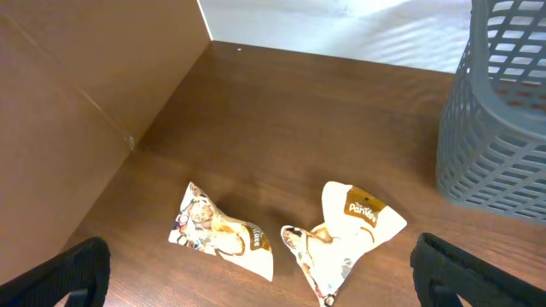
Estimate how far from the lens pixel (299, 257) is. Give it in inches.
17.4 inches.
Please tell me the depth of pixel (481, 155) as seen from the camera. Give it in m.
0.345 meters or so.
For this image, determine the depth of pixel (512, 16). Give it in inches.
It's 18.2 inches away.
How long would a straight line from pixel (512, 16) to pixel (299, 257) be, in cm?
I'd say 53.5 centimeters.
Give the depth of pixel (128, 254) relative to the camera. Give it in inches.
21.3 inches or so.
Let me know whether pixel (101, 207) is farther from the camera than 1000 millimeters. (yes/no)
no
